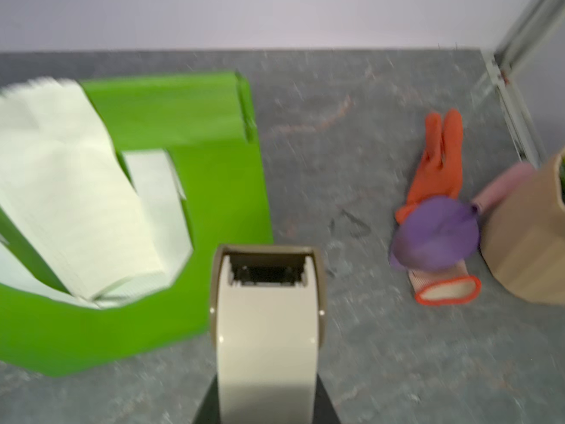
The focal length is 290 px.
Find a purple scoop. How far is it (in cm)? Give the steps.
Pixel: (437, 235)
Edge pixels: (433, 271), (436, 196)
Apparent size = sqrt((436 - 433)^2 + (271 - 196)^2) = 75 px
True size ≈ 8.4 cm
Distance = focal length * true size / apparent size = 290 * 8.4 / 75 = 32.5 cm
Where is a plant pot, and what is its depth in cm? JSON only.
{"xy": [547, 271], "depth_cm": 26.5}
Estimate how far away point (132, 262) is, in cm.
17.9
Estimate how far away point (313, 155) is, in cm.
40.0
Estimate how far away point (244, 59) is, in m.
0.473
